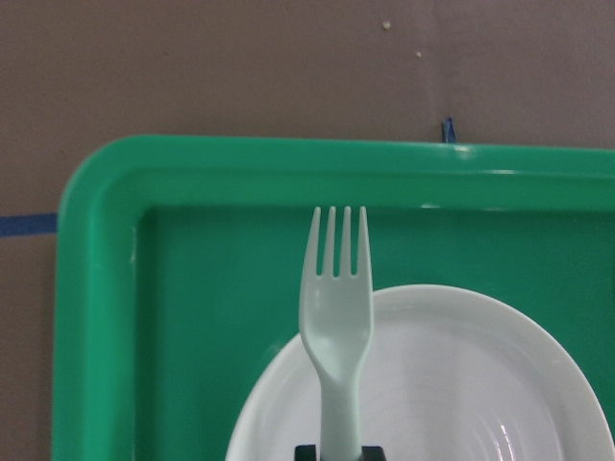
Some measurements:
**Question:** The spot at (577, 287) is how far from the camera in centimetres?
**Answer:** Close to 24.4cm.

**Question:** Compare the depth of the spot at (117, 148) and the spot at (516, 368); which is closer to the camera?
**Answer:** I'd say the spot at (117, 148).

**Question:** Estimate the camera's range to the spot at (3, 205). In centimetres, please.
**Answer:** The spot at (3, 205) sits about 21.3cm away.

